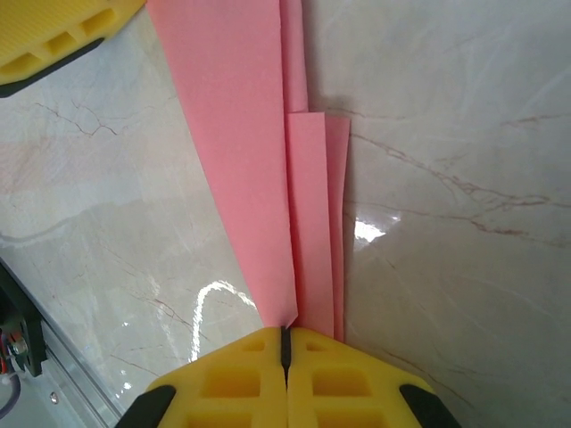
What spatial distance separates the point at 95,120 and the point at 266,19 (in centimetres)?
9.5

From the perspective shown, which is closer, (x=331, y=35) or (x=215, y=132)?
(x=331, y=35)

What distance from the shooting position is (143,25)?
0.104 m

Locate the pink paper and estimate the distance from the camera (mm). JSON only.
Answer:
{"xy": [241, 135], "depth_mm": 87}

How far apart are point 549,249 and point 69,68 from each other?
166 mm

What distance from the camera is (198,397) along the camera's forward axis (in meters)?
0.060

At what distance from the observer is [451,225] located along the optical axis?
2.47 inches

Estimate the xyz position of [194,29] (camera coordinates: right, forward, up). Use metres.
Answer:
(-0.022, 0.089, 0.047)

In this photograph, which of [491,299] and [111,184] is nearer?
[491,299]

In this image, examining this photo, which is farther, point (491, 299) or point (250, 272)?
point (250, 272)

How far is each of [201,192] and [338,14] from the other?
6.1cm

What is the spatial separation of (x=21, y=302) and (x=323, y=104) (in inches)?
12.12

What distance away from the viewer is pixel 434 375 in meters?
0.072

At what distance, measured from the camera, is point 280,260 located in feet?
0.287

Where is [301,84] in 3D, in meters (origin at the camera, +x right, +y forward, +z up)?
(0.004, 0.074, 0.028)

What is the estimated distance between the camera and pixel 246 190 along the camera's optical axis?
91mm

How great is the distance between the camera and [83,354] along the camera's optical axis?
0.726 feet

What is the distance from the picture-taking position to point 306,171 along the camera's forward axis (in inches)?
3.03
